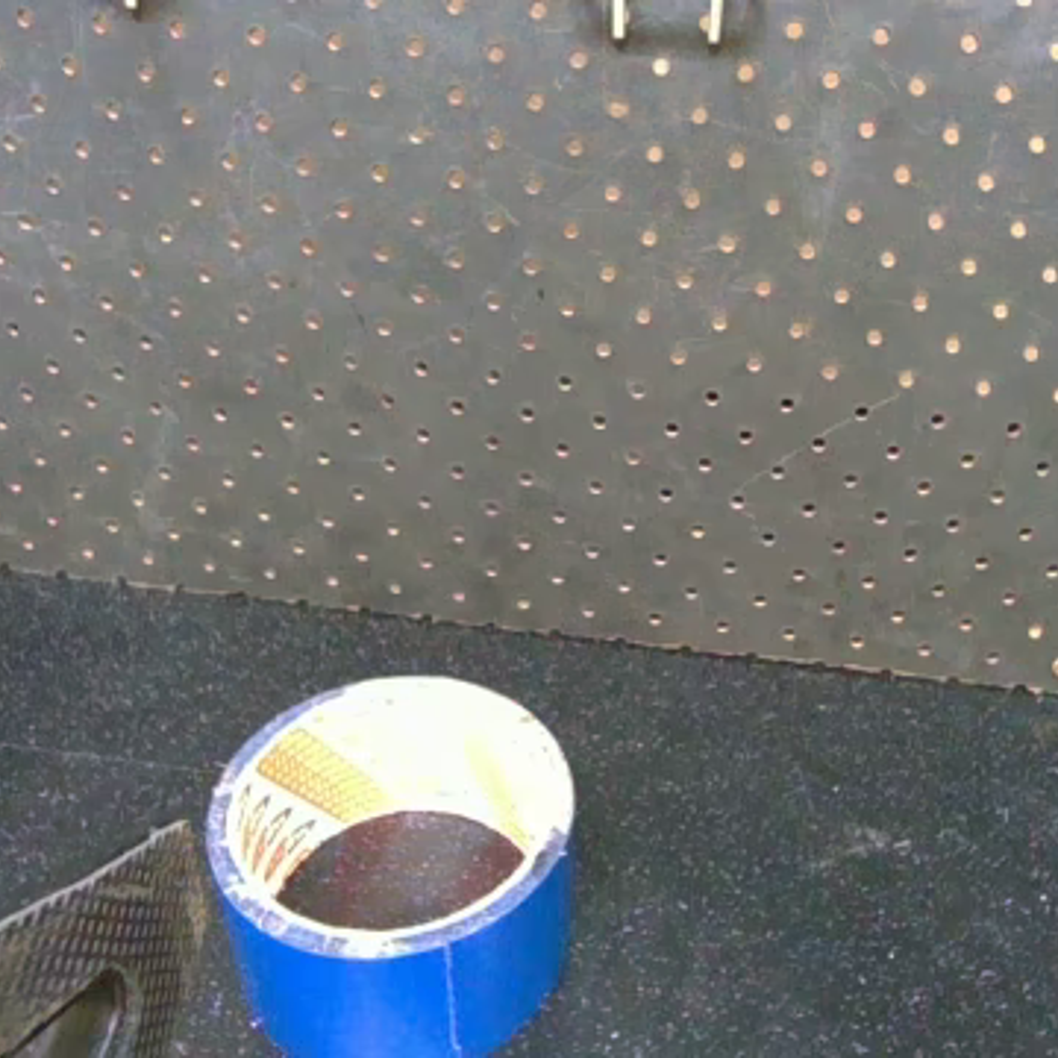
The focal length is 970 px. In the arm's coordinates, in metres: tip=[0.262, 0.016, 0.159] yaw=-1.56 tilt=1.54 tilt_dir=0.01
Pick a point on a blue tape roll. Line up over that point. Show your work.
Blue tape roll: at (395, 865)
Where the gripper would land: below the image
Offset right in the image ≈ -0.068 m
Offset up in the image ≈ 0.124 m
Image right, in the arm's axes = (cos(yaw), sin(yaw)) = (cos(-1.56), sin(-1.56)) = (0.011, -1.000)
Image up, in the arm's axes = (-sin(yaw), cos(yaw)) = (1.000, 0.011)
Move = offset right · image right + offset up · image up = -0.068 · (0.011, -1.000) + 0.124 · (1.000, 0.011) = (0.123, 0.069) m
Target = tip + move = (0.262, 0.016) + (0.123, 0.069) = (0.385, 0.085) m
Length of the move = √(0.123² + 0.069²) = 0.141 m
Lined up before the move (within 0.02 m)? 0.141 ≥ 0.02, so no
